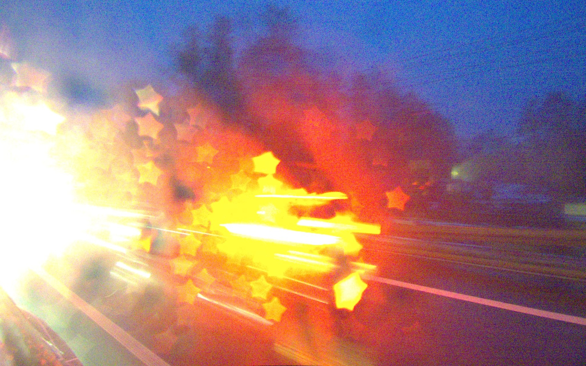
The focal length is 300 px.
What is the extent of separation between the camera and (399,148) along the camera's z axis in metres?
23.8

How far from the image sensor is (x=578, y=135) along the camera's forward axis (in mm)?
61478

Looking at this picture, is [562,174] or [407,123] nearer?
[407,123]

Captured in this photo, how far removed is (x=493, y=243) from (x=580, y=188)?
84.9m

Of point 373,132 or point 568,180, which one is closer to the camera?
point 373,132

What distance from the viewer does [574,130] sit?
204ft

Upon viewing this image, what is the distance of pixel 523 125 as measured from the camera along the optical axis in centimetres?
7195

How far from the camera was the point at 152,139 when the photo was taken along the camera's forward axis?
5421 centimetres

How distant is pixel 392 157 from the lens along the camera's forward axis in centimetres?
2366

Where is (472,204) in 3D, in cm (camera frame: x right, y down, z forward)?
(4241, 497, 7001)

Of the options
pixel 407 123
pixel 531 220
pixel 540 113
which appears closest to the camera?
pixel 407 123

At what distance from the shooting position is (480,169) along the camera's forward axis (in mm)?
67597

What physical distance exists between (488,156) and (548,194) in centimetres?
1677

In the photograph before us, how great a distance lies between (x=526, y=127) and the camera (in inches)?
2761

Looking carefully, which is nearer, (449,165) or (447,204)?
(449,165)

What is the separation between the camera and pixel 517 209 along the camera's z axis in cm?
5513

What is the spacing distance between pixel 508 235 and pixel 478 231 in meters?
0.53

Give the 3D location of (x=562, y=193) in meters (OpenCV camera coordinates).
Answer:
(59.21, 2.40, 65.90)

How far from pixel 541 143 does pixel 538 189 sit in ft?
32.2

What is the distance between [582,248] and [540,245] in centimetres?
57

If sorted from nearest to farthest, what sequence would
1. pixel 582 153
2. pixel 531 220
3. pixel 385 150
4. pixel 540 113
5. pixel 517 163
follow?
pixel 385 150 < pixel 531 220 < pixel 582 153 < pixel 540 113 < pixel 517 163

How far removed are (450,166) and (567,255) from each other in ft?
192

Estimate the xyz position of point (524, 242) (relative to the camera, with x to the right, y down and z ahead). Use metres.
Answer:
(4.66, 1.16, 6.01)
